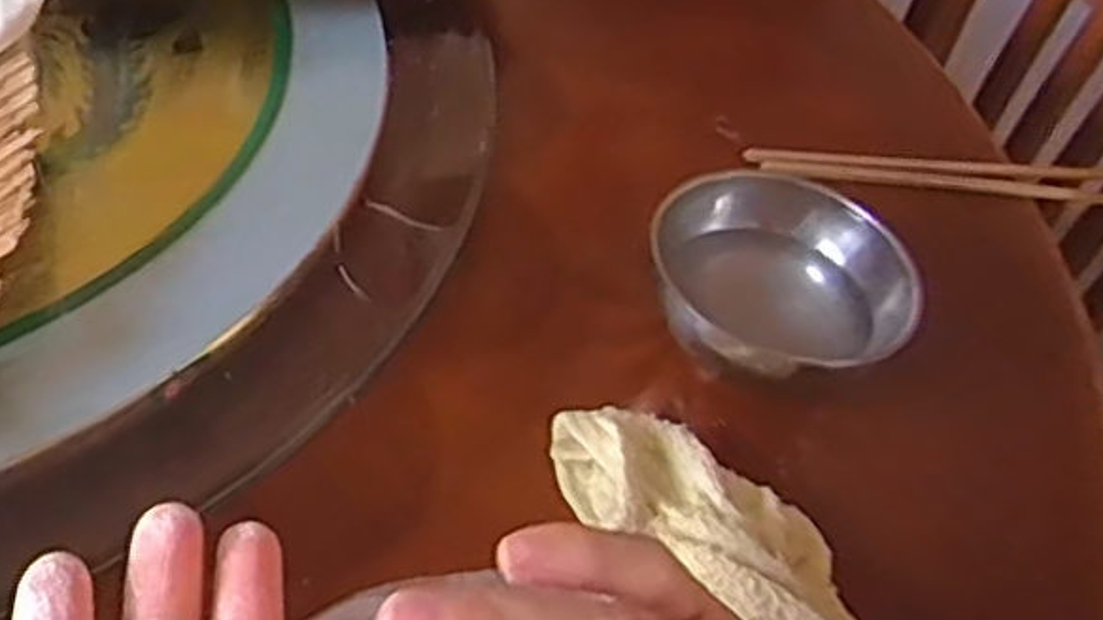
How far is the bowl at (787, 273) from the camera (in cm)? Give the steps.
Endpoints: (656, 273), (919, 273)
True span ≈ 11.5 cm
Span in the image = 919 − 656 = 263 px
Focal length ≈ 1110 px
Depth = focal length × true span ÷ span in the image = 1110 × 11.5 ÷ 263 = 48.5 cm
